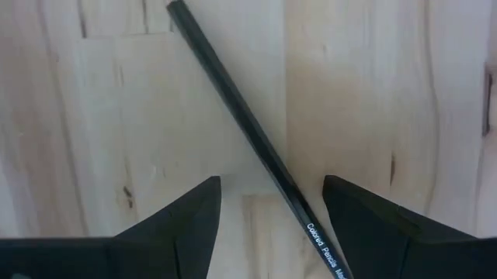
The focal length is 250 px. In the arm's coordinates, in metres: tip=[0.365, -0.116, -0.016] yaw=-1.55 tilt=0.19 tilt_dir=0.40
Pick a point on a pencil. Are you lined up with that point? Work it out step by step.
Pencil: pixel (252, 143)
Where the gripper would land: (273, 182)
Gap right in the image ≈ -0.010 m
Gap up in the image ≈ 0.018 m
Image right, in the arm's axes = (cos(yaw), sin(yaw)) = (cos(-1.55), sin(-1.55)) = (0.021, -1.000)
Image up, in the arm's axes = (-sin(yaw), cos(yaw)) = (1.000, 0.021)
Move = gap right · image right + gap up · image up = -0.010 · (0.021, -1.000) + 0.018 · (1.000, 0.021) = (0.018, 0.010) m
Target = tip + move = (0.365, -0.116) + (0.018, 0.010) = (0.383, -0.106) m
Distance to move = √(0.018² + 0.010²) = 0.021 m
Lined up (within 0.02 m)? 0.021 ≥ 0.02, so no
